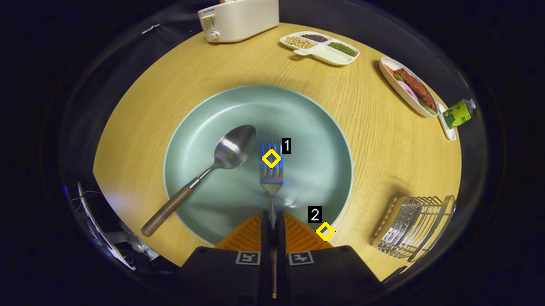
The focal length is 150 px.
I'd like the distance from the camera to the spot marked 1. about 6.1 in
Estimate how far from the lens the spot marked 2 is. about 4.6 in
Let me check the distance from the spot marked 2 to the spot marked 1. about 4.1 in
